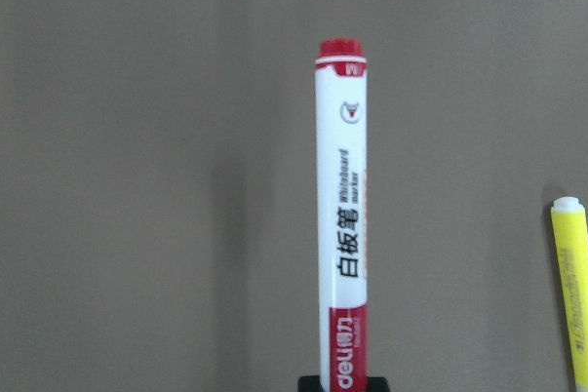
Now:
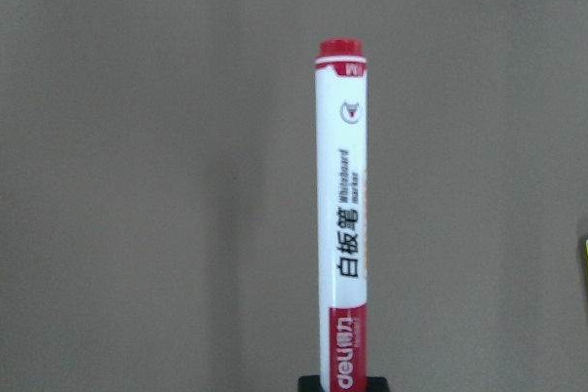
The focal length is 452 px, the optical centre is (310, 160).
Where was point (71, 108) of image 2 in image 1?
[13, 68]
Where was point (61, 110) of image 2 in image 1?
[3, 70]
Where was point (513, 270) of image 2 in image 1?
[475, 239]
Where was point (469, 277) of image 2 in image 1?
[430, 246]
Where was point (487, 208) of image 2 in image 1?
[448, 174]
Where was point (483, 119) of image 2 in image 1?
[445, 82]
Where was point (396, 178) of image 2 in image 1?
hidden
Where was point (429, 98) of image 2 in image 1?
[389, 60]
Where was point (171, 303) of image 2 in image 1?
[118, 272]
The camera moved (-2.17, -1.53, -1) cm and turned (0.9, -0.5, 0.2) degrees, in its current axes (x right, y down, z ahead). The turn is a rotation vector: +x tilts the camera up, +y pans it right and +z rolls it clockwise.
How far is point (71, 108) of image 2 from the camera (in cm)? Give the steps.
Same point in image 1: (13, 68)
Lens distortion: small
With the camera's turn undone = (13, 68) rotated by (-0.9, 0.5, -0.2) degrees = (19, 77)
Disparity in x = 19 - 71 = -52 px
Pixels from centre = 19 - 310 = -291 px
Depth = (focal length × move right - pixels from centre × move ahead) / disparity = (452 × (-2.17) - (-291) × (-1)) / (-52) = (-980.84 - 291) / (-52) = -1271.84 / (-52) = 24.5 cm
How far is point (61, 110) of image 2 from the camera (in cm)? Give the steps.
Same point in image 1: (3, 70)
Lens distortion: small
With the camera's turn undone = (3, 70) rotated by (-0.9, 0.5, -0.2) degrees = (9, 79)
Disparity in x = 9 - 61 = -52 px
Pixels from centre = 9 - 310 = -301 px
Depth = (focal length × move right - pixels from centre × move ahead) / disparity = (452 × (-2.17) - (-301) × (-1)) / (-52) = (-980.84 - 301) / (-52) = -1281.84 / (-52) = 24.7 cm
